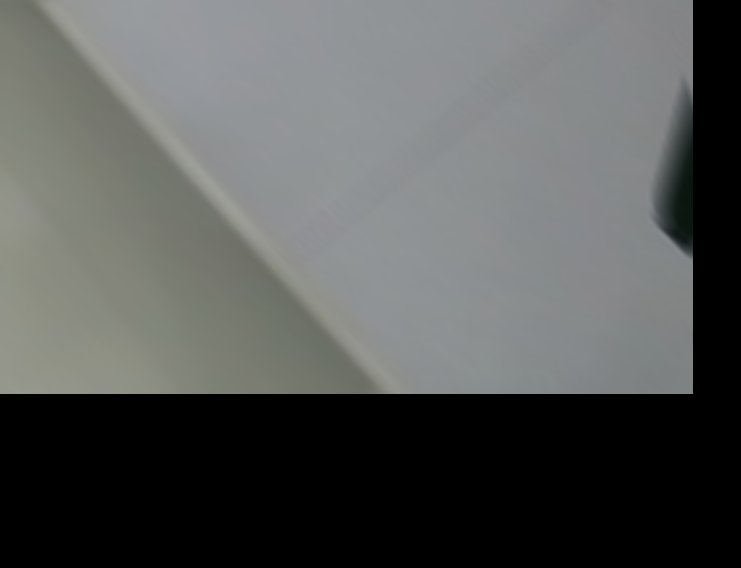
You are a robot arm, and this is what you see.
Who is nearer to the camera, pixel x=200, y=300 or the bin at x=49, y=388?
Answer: pixel x=200, y=300
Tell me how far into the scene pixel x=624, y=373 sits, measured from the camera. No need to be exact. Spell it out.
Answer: ten inches
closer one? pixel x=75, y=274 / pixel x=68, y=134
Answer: pixel x=68, y=134
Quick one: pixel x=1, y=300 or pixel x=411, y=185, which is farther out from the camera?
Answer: pixel x=411, y=185
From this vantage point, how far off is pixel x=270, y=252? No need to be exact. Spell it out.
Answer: five inches
